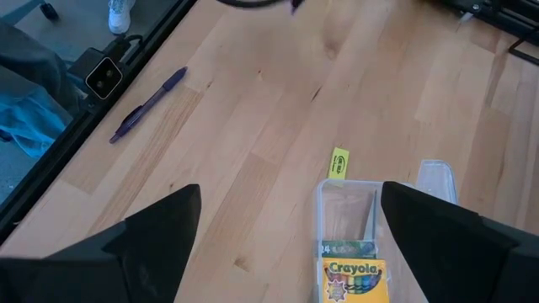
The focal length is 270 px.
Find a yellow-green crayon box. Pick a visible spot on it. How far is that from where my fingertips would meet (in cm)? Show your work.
Where the fingertips would meet: at (291, 197), depth ~ 10.9 cm
Yellow-green crayon box: at (354, 284), depth ~ 28.7 cm
Forward = object depth - fingertip depth = 28.7 - 10.9 = 17.8 cm
Right of the fingertips ~ 8.4 cm
Down from the fingertips ~ 12.3 cm
Distance = sqrt(forward**2 + right**2 + down**2) = sqrt(17.8**2 + 8.4**2 + 12.3**2) = 23.2 cm
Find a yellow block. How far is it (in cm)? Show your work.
Pixel: (339, 156)
Edge pixels: (336, 179), (341, 149)
Apparent span = sqrt((341 - 336)**2 + (179 - 149)**2) = 30 px
Actual span ~ 4.2 cm
Distance = focal length * actual span / apparent span = 270 * 4.2 / 30 = 37.8 cm
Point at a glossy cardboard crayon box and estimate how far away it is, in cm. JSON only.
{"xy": [371, 280], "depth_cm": 28.8}
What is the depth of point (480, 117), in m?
0.413
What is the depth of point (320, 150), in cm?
37.0
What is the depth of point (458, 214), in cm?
7.3
